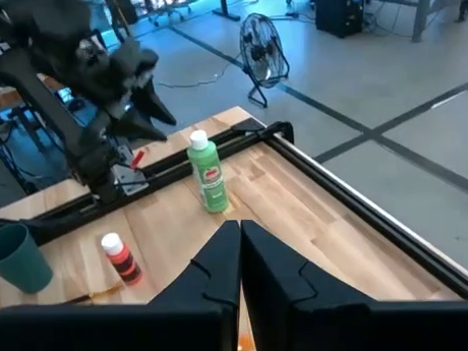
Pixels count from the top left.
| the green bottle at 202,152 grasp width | 4.9cm. |
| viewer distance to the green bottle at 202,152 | 54.6cm. |
